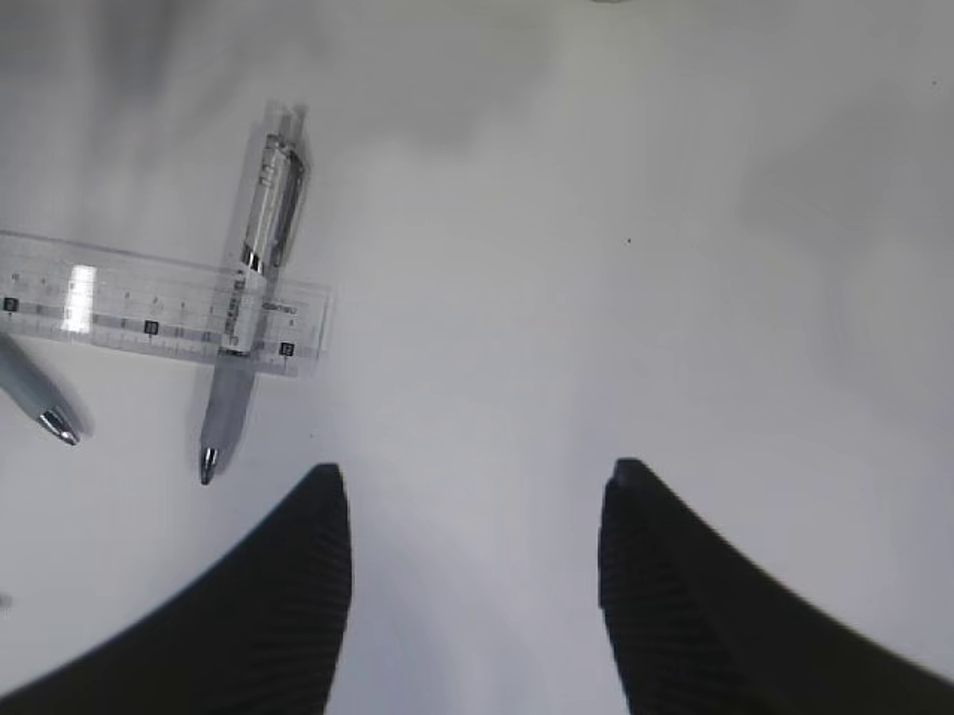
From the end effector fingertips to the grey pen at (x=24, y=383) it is two hundred thirty-three millimetres.
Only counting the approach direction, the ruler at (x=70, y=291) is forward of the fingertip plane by one hundred sixty-two millimetres.
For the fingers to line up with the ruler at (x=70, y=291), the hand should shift one hundred forty-eight millimetres to the left.
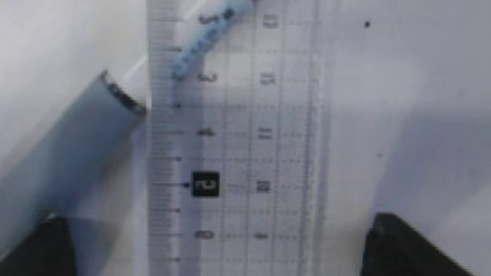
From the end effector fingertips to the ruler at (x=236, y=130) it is twenty-six millimetres.
